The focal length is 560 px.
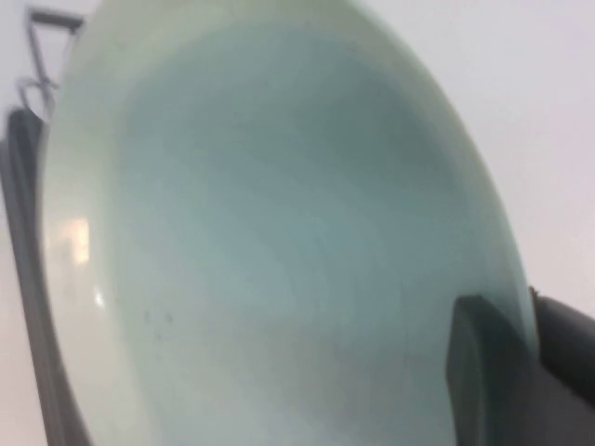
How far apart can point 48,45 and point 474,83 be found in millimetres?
390

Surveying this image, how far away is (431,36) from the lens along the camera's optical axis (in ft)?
1.83

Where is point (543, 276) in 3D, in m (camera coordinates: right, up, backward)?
(0.237, -0.044, -0.530)

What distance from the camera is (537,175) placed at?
1.694ft

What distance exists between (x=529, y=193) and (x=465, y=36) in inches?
6.43

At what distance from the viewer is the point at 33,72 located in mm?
479

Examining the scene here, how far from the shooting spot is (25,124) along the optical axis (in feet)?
1.38

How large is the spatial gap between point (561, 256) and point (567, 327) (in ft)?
1.56

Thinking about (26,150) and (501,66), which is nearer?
(26,150)

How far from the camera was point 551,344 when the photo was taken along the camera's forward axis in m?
0.09

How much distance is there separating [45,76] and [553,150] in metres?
0.45

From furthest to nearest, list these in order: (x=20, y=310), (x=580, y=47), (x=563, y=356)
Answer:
(x=580, y=47) → (x=20, y=310) → (x=563, y=356)

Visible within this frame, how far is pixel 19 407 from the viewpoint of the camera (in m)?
0.35

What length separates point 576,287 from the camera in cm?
52.6

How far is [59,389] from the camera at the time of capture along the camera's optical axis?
355 millimetres

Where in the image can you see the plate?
(271, 242)

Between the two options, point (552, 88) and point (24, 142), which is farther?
point (552, 88)

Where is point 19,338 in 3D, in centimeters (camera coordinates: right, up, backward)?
(-18.1, -7.3, -37.8)
